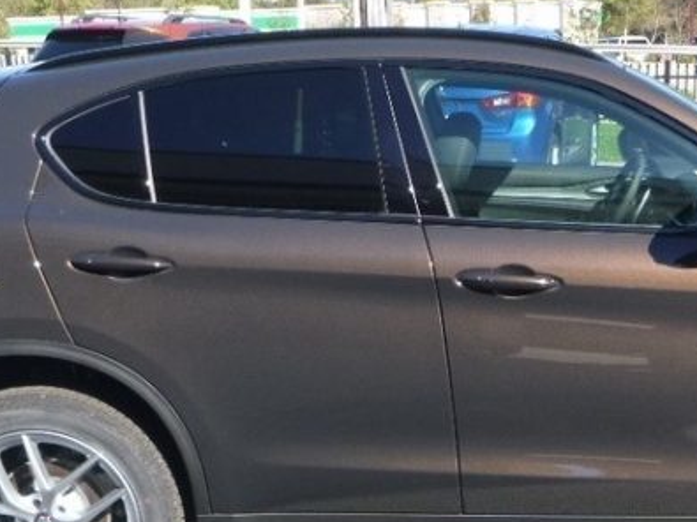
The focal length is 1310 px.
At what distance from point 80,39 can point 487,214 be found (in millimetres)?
9670

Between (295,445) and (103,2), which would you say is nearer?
(295,445)

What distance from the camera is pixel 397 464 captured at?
3.82 metres

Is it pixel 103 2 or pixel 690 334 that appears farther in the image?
pixel 103 2

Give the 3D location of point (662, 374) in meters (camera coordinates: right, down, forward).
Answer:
(0.90, 0.33, 3.68)

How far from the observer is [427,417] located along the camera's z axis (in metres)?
3.78

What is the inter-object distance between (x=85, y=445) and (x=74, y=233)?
62cm

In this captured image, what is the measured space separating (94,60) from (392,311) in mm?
1269

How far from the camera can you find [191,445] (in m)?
3.88

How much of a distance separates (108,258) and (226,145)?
19.2 inches

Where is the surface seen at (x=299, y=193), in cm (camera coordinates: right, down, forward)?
(-14, -20, 390)

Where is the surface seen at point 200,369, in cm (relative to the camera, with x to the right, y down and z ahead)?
(-43, 32, 383)

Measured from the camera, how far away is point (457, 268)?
372 cm

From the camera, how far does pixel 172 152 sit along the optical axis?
3.99m

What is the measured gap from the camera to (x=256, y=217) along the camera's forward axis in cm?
387

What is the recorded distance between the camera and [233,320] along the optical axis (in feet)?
12.5

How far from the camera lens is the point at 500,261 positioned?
371 cm

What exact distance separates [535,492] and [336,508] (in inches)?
23.4

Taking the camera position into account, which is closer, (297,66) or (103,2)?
(297,66)

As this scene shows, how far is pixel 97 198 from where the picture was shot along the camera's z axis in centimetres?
394

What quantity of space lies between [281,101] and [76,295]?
83 cm
